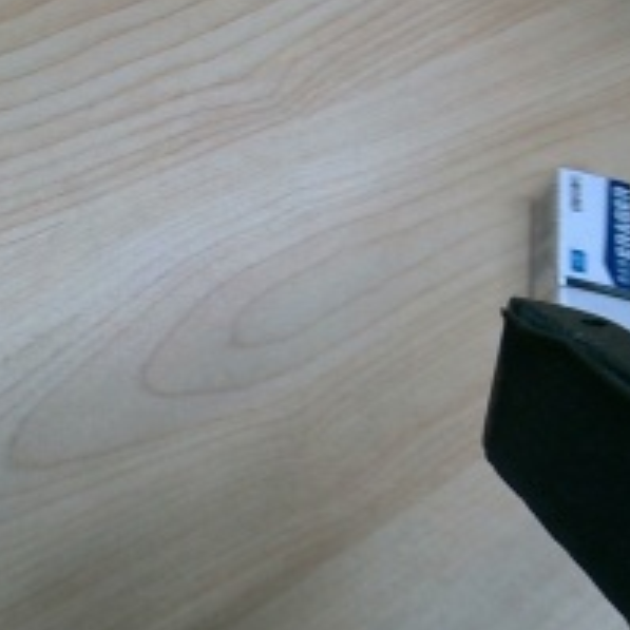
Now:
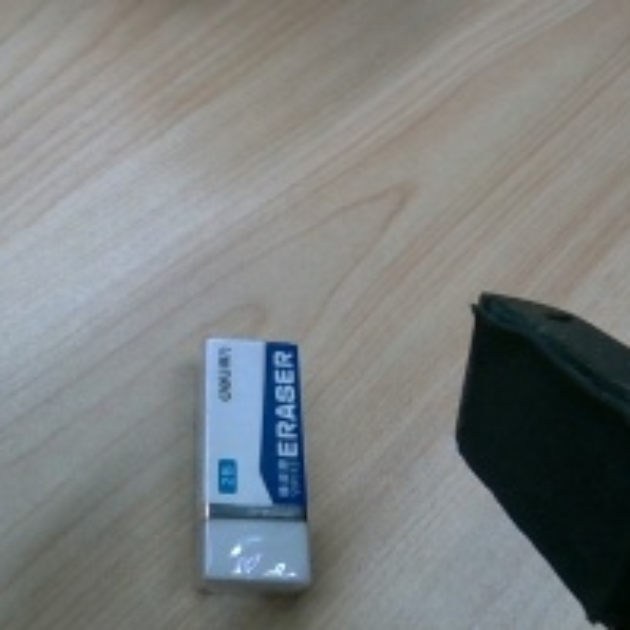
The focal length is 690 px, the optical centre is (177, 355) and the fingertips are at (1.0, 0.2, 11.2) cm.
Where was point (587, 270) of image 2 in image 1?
out of view
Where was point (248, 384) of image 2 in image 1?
[596, 203]
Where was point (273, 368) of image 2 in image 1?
[614, 198]
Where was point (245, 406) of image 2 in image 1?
[594, 218]
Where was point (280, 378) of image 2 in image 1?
[620, 205]
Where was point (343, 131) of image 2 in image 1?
out of view
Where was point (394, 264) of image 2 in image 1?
out of view
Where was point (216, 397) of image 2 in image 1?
[571, 209]
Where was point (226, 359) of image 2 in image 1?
[577, 184]
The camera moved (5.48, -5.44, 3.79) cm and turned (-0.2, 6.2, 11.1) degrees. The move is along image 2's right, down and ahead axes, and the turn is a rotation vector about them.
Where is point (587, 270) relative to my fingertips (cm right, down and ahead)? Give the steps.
Match in image 1: out of view, so can't triangulate
Depth ≈ 15.2 cm
Right of the camera = (x - centre x) * depth / focal length = (587 - 177) * 15.2 / 690 = 9.0 cm
Down from the camera = (y - centre y) * depth / focal length = (270 - 355) * 15.2 / 690 = -1.9 cm
From the fingertips = (right, down, depth) - fingertips = (9.0, -1.9, 15.2) - (1.0, 0.2, 11.2) = (8.0, -2.1, 4.0) cm
Between the fingers? no
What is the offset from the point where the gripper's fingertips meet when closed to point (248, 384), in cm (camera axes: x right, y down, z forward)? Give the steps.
Match in image 1: (596, 203)
Lens distortion: small
Without the rotation = (596, 203) rotated by (0.2, -6.2, -11.1) degrees = (466, 142)
Shift in y = 142 - 384 = -242 px
Pixels from centre = 142 - 355 = -213 px
Depth = (focal length * move down - pixels from centre * move ahead) / shift = (690 * (-5.44) - (-213) * 3.79) / (-242) = (-3753.6 - (-807.27)) / (-242) = -2946.33 / (-242) = 12.2 cm
Right of the camera = (x - centre x) * depth / focal length = (248 - 177) * 12.2 / 690 = 1.3 cm
Down from the camera = (y - centre y) * depth / focal length = (384 - 355) * 12.2 / 690 = 0.5 cm
From the fingertips = (right, down, depth) - fingertips = (1.3, 0.5, 12.2) - (1.0, 0.2, 11.2) = (0.3, 0.3, 1.0) cm
Between the fingers? maybe
